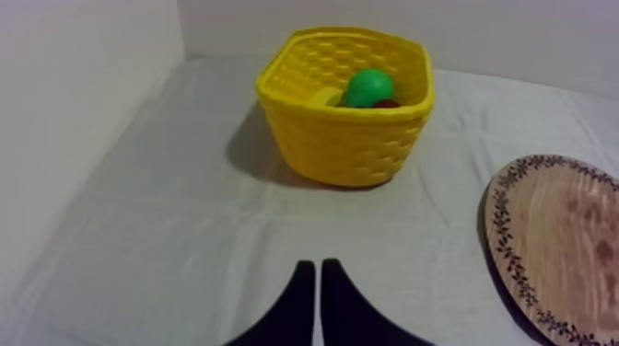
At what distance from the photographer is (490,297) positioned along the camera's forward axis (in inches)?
11.10

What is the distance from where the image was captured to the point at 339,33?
0.482 m

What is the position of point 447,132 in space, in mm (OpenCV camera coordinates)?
(193, -62, 470)

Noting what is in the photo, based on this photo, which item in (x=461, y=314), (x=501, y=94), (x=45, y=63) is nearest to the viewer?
(x=461, y=314)

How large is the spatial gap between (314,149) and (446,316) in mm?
202

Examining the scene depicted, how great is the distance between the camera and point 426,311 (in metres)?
0.281

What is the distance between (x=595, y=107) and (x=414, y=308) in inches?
23.86

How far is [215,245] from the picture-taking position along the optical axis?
342 millimetres

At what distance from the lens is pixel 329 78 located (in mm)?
503

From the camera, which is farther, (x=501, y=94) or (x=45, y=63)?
(x=501, y=94)

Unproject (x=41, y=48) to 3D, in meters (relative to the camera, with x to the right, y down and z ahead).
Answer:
(-0.307, -0.148, 0.304)

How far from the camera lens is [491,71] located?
61.2 cm

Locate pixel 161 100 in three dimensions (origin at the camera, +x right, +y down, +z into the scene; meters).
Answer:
(-0.250, -0.129, 0.560)

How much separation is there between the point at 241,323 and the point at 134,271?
12.5 cm

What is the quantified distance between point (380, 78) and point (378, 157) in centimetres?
15.8

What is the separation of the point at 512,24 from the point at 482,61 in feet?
0.328

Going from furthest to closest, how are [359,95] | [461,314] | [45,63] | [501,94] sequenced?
[501,94]
[359,95]
[45,63]
[461,314]

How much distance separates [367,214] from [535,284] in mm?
191

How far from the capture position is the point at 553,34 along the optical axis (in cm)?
54.0

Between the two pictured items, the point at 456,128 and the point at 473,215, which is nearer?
the point at 473,215

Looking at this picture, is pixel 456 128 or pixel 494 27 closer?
pixel 456 128

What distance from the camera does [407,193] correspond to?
38.6 cm

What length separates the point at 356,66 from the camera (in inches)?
19.59
